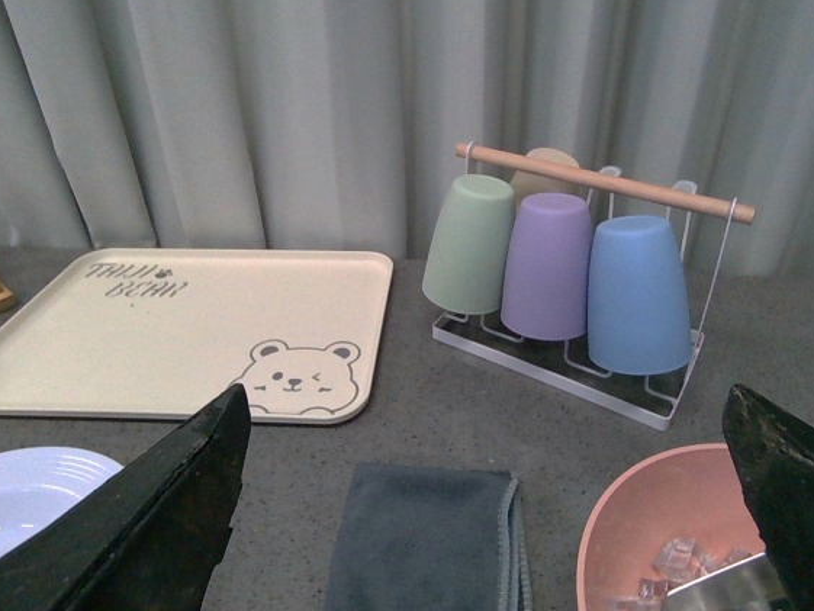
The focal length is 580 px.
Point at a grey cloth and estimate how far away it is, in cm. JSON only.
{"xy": [428, 540], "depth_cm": 37.4}
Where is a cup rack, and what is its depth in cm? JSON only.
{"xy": [614, 183], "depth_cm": 46.8}
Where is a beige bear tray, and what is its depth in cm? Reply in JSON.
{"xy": [169, 328], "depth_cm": 59.0}
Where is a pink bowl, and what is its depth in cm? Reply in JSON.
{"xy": [675, 526], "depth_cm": 33.4}
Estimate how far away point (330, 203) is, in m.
0.680
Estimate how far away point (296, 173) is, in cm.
66.5
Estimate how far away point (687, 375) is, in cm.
49.7
